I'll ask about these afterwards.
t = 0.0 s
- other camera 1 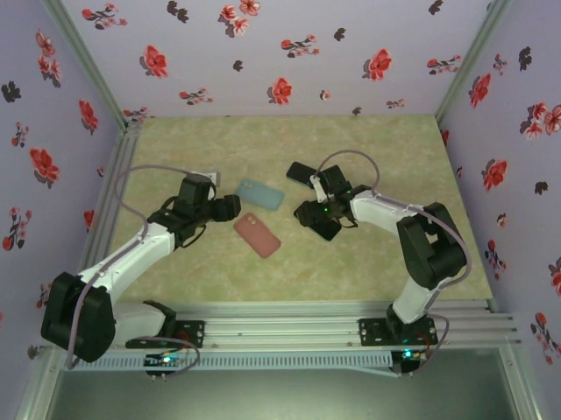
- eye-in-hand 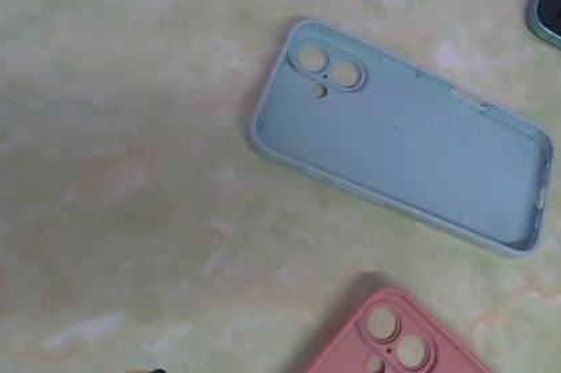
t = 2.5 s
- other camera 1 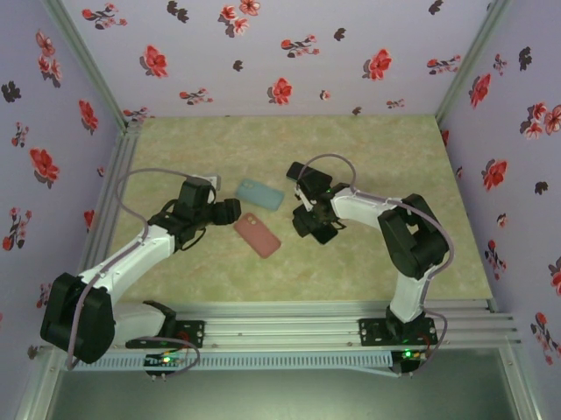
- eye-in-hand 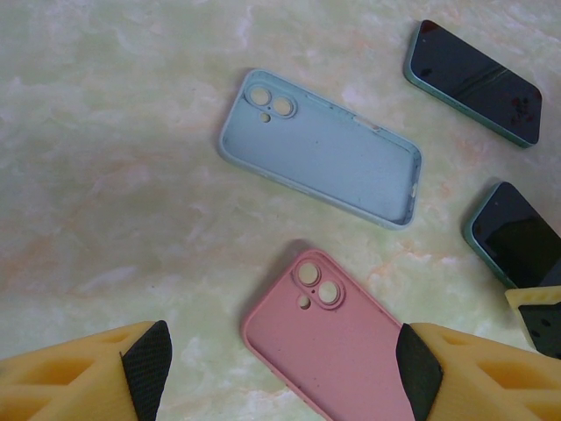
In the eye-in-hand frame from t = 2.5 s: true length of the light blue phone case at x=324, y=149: 15.2 centimetres.
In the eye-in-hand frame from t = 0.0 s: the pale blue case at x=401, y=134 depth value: 26.0 centimetres.
